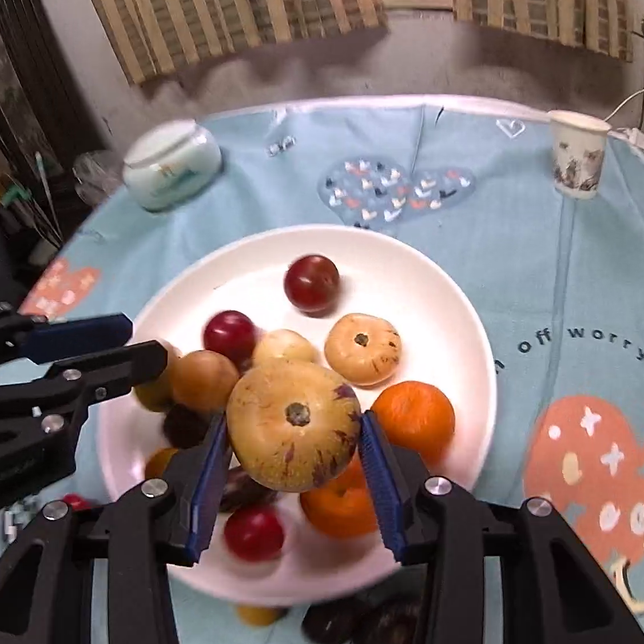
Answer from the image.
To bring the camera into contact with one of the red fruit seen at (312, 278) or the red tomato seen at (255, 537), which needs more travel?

the red fruit

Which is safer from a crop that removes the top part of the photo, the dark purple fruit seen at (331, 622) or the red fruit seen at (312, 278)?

the dark purple fruit

